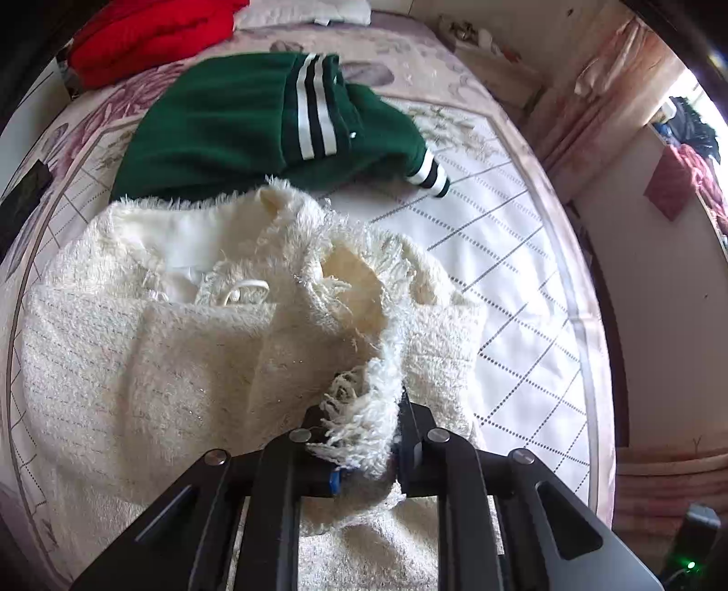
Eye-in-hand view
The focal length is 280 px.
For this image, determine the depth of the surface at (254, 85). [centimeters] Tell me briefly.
The distance from the camera to the surface at (254, 85) is 23.2 cm.
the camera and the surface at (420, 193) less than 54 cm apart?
yes
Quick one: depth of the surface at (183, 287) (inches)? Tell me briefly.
The estimated depth of the surface at (183, 287) from the camera is 7.8 in.
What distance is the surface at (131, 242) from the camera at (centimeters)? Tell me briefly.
The range from the camera to the surface at (131, 242) is 20.4 cm.
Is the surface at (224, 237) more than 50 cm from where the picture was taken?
no
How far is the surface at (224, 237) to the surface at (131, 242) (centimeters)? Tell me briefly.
Straight-line distance, the surface at (224, 237) to the surface at (131, 242): 11.3 cm.
